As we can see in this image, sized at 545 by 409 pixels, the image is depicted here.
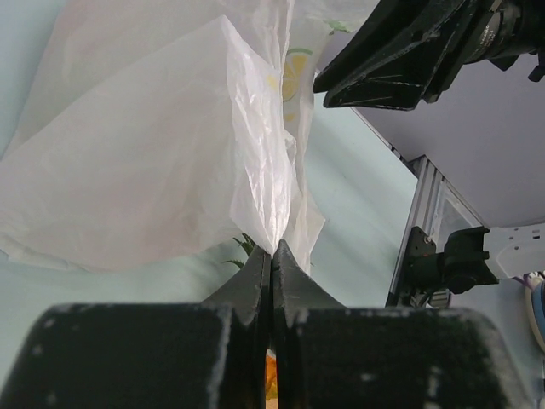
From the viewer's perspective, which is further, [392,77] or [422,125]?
[422,125]

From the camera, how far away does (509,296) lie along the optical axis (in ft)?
2.590

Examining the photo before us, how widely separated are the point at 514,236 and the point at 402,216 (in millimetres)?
215

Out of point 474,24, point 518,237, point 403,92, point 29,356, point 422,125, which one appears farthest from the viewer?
point 422,125

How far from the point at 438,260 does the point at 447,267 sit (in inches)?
1.40

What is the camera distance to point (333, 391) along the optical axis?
30 mm

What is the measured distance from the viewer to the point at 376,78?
0.274 metres

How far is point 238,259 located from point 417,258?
1.183 feet

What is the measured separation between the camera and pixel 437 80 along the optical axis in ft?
0.911

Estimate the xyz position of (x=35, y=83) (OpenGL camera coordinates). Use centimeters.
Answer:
(-26.0, 13.4, -35.7)

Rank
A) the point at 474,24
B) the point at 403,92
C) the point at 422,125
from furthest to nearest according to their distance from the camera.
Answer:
1. the point at 422,125
2. the point at 403,92
3. the point at 474,24

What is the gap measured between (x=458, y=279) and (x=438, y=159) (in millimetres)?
367

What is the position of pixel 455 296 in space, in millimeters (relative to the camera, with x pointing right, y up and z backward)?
(362, -179, -665)

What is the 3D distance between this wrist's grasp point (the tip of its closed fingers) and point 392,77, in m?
0.202

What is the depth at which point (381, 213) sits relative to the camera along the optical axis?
628mm

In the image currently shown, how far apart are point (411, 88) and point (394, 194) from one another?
1.384 ft

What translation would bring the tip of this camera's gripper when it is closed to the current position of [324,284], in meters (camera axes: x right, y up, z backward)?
(0.074, -0.097, -0.345)

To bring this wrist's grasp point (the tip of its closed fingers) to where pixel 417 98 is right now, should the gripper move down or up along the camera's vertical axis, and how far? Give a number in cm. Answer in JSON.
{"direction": "up", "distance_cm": 11.0}

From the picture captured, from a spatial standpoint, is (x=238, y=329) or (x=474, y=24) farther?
(x=474, y=24)

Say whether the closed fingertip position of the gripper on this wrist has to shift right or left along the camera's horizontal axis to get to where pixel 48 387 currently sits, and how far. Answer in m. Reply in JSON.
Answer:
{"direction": "left", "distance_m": 0.019}

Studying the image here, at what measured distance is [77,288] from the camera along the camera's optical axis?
0.323 metres

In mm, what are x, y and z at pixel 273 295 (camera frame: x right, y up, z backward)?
(0, -24, -92)

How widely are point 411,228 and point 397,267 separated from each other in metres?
0.102

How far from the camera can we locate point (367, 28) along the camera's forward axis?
265 mm

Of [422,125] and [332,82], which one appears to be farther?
[422,125]

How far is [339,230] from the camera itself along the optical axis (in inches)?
21.70

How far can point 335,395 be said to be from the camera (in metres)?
0.029
